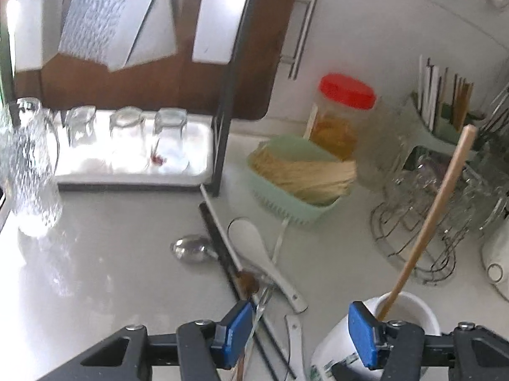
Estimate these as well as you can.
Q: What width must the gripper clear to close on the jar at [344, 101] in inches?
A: 3.3
